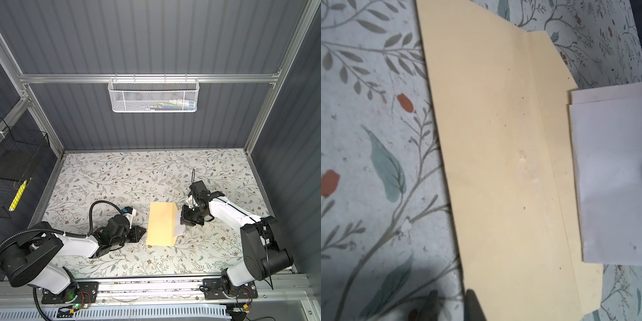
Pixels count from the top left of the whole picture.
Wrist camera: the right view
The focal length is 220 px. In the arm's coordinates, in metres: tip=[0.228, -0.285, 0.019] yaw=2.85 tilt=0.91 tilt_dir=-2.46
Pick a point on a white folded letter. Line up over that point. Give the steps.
White folded letter: at (628, 192)
Where the gripper would land: (438, 301)
Offset right in the picture: about 0.149 m
Offset up in the picture: about 0.056 m
Picture right, in the arm's axes = (cos(yaw), sin(yaw)) = (cos(2.85), sin(2.85)) = (-0.958, 0.287)
Picture up, in the arm's axes = (-sin(yaw), cos(yaw)) = (-0.287, -0.958)
Move = offset right * picture right + offset up * picture up = 0.149 * (-0.958, 0.287) + 0.056 * (-0.287, -0.958) = (-0.159, -0.011) m
Goal = tip + move = (0.228, -0.285) + (-0.159, -0.011) = (0.069, -0.296) m
Distance to move = sqrt((-0.159)^2 + (-0.011)^2) = 0.159 m
Lined up already (within 0.02 m)? 0.159 >= 0.02, so no
